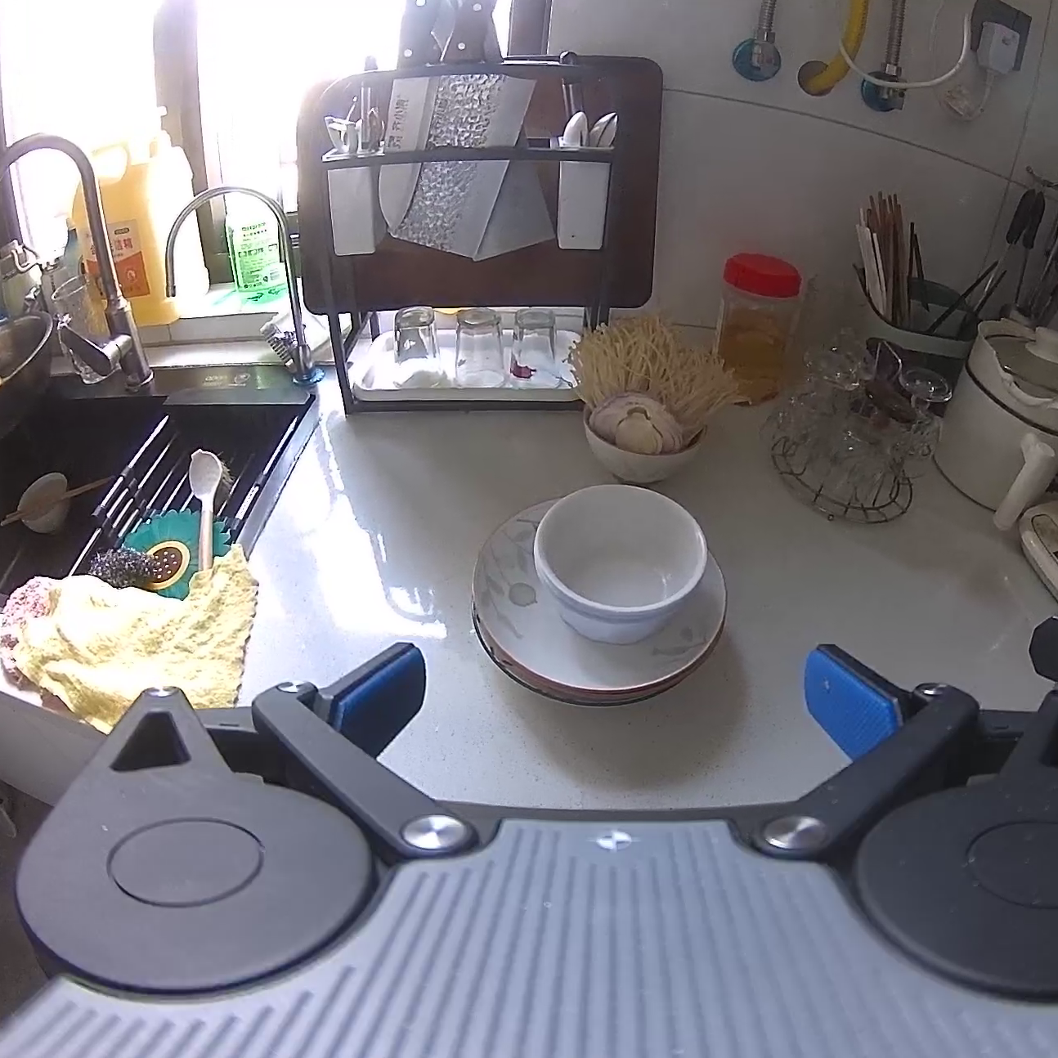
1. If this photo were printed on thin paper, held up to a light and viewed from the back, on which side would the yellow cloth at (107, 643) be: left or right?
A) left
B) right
B
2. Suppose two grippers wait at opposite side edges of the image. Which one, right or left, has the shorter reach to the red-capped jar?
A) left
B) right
B
